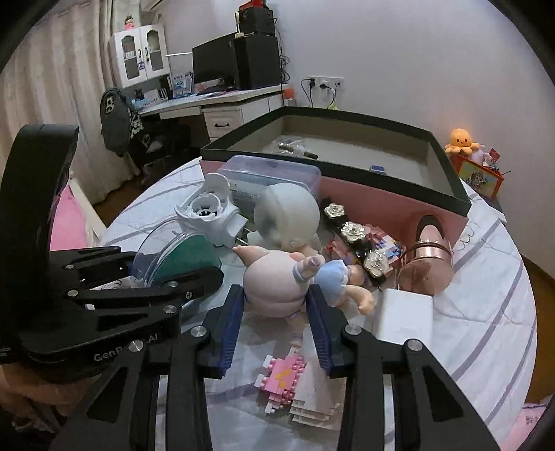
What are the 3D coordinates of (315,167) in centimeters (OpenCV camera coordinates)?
(3.3, -5.6, 16.3)

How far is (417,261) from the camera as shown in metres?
0.121

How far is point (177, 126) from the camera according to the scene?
5.188 feet

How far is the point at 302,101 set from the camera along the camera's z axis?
4.058 feet

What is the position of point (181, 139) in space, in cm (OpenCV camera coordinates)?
(-80.3, -85.3, 159.7)

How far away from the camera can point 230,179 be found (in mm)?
180

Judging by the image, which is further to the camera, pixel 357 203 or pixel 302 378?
pixel 357 203

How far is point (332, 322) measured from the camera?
8.3 cm

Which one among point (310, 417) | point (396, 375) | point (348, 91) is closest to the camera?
point (396, 375)

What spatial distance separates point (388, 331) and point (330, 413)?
0.186 feet

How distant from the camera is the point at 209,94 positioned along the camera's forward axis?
1264mm

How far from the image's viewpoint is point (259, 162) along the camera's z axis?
0.177m

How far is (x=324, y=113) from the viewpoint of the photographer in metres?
0.333

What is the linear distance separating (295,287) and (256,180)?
0.327 ft

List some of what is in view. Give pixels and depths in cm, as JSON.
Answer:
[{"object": "white block", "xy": [406, 316], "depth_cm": 10.7}, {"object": "flowered black hairband", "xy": [350, 232], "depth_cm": 13.9}, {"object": "rose-gold cylinder", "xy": [430, 256], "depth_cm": 11.6}, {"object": "large open box", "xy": [447, 173], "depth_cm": 17.6}, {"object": "pink pig figurine", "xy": [273, 284], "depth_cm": 10.4}]

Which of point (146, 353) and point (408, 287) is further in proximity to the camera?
point (408, 287)

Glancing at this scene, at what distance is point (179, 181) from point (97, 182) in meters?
2.343

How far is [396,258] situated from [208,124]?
1284mm
